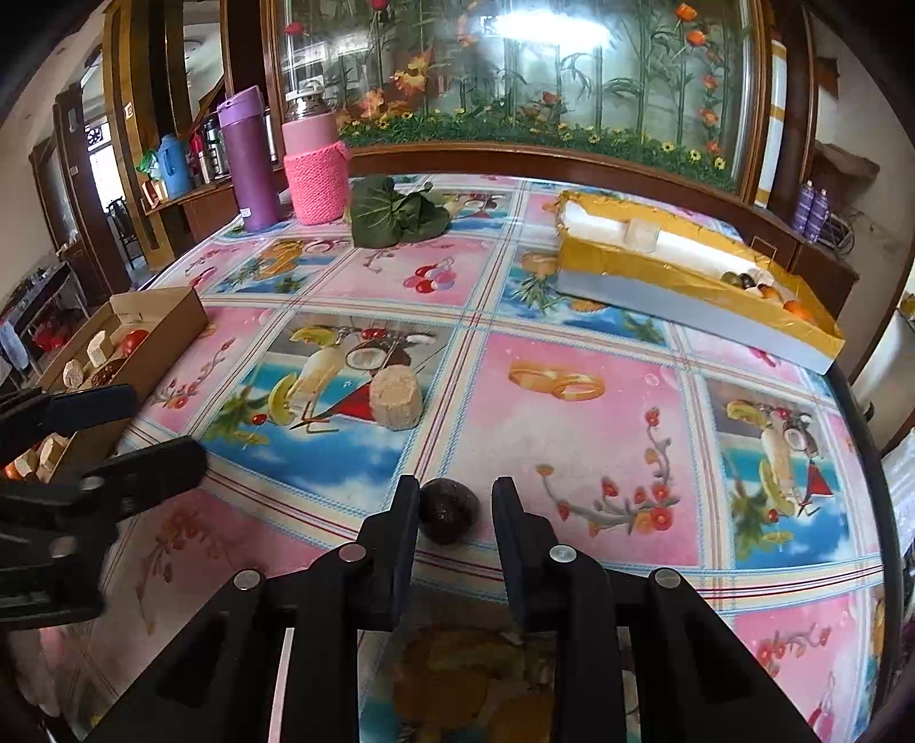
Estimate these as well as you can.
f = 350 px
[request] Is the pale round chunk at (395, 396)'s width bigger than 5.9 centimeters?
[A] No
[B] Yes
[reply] [A]
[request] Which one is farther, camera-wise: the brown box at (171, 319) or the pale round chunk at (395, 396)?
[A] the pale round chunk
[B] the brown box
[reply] [B]
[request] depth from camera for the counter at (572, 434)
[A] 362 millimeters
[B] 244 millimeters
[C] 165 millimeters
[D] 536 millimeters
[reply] [C]
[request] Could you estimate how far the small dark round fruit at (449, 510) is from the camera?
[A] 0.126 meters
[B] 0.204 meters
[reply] [A]
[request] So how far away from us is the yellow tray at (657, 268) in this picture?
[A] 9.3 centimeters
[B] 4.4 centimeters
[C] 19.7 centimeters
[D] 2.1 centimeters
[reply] [C]
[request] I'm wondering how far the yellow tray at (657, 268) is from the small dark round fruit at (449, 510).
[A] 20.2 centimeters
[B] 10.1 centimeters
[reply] [A]
